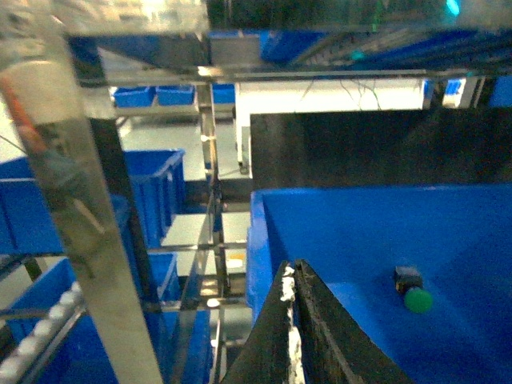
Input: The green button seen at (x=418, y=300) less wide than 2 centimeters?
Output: no
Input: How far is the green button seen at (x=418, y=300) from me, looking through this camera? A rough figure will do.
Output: 45 centimeters
